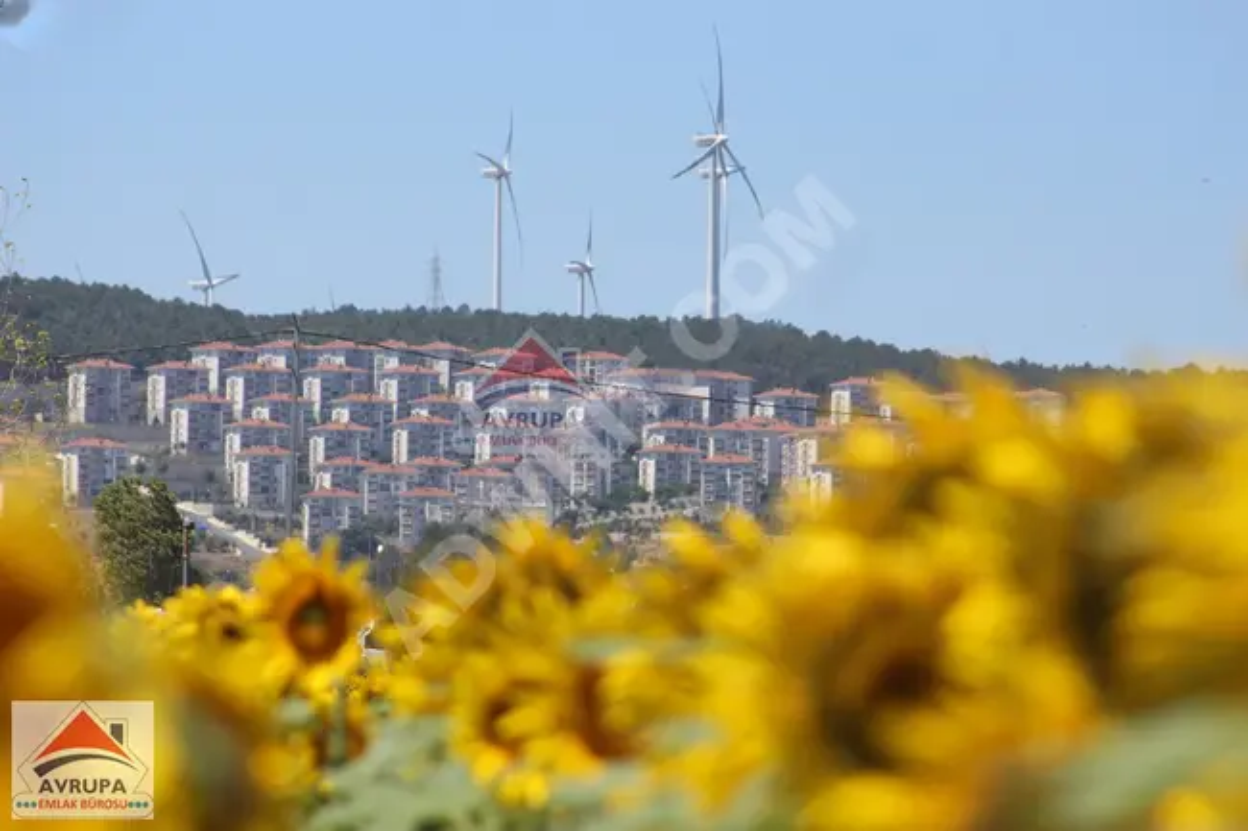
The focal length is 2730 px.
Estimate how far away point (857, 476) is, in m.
2.734
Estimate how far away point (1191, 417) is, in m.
2.668
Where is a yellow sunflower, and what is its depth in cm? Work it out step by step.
Position in the image: (312, 613)
Edge pixels: (300, 544), (323, 686)
Size in the image = sqrt((323 - 300)^2 + (686 - 544)^2) = 144 px
Real size ≈ 22.0 cm
Depth = focal length * real size / size in the image = 2730 * 22.0 / 144 = 417.1 cm
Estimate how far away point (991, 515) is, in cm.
256.3
